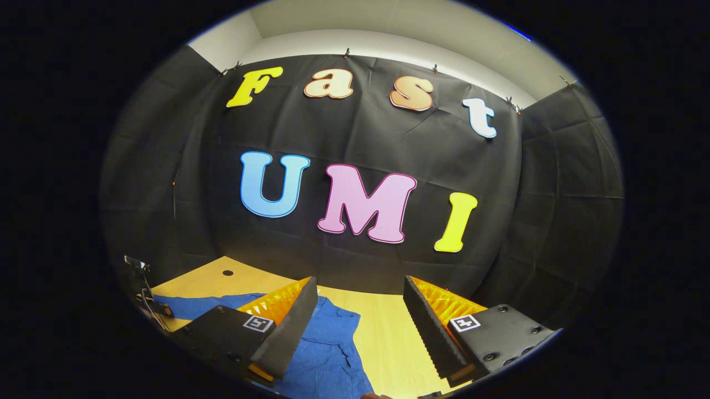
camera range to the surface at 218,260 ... 67.2 cm
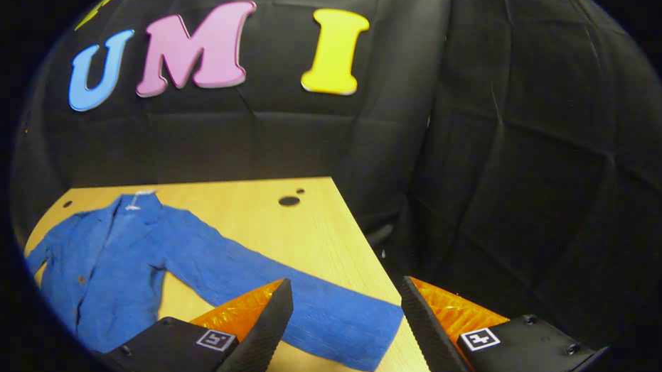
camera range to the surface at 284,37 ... 46.5 cm
